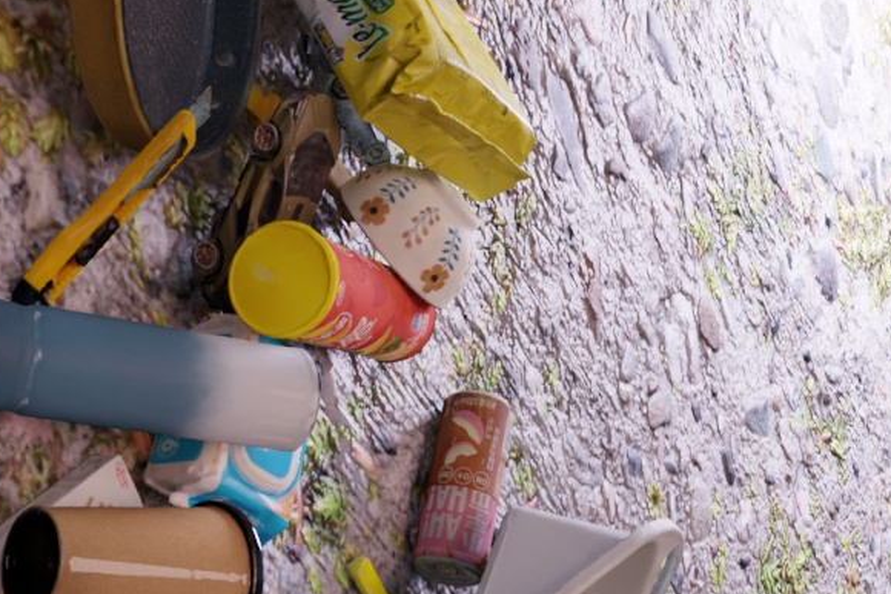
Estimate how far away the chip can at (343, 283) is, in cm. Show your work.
Edge pixels: (235, 253), (420, 351)
Physical size parallel to the image plane ≈ 14.1 cm
Size in the image = √((420 - 235)² + (351 - 253)²) = 209 px
Focal length ≈ 1410 px
Distance from the camera = focal length × physical size / size in the image = 1410 × 14.1 / 209 = 95.1 cm
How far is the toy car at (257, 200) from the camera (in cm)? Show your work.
Edge pixels: (323, 93), (214, 310)
Physical size parallel to the image plane ≈ 15.8 cm
Size in the image = √((323 - 214)² + (310 - 93)²) = 243 px
Distance from the camera = focal length × physical size / size in the image = 1410 × 15.8 / 243 = 91.7 cm
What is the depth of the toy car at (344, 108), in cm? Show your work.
Edge pixels: (300, 37), (387, 163)
Physical size parallel to the image plane ≈ 11.3 cm
Size in the image = √((387 - 300)² + (163 - 37)²) = 153 px
Distance from the camera = focal length × physical size / size in the image = 1410 × 11.3 / 153 = 104.1 cm
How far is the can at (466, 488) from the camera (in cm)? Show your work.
Edge pixels: (482, 392), (443, 584)
Physical size parallel to the image plane ≈ 15.4 cm
Size in the image = √((482 - 443)² + (584 - 392)²) = 196 px
Distance from the camera = focal length × physical size / size in the image = 1410 × 15.4 / 196 = 110.8 cm
